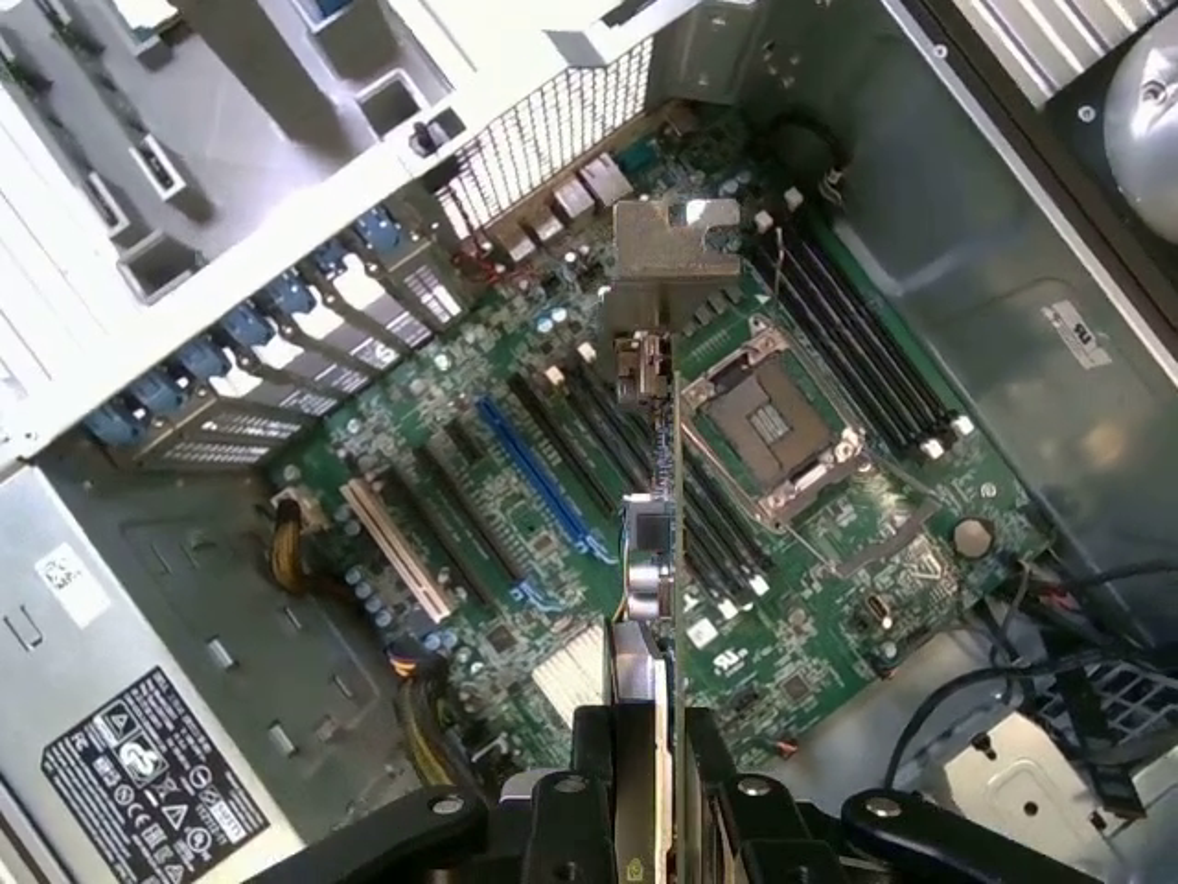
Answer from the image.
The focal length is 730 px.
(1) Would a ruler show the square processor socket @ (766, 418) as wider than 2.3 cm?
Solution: Yep.
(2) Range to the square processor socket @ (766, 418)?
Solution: Around 38.6 cm.
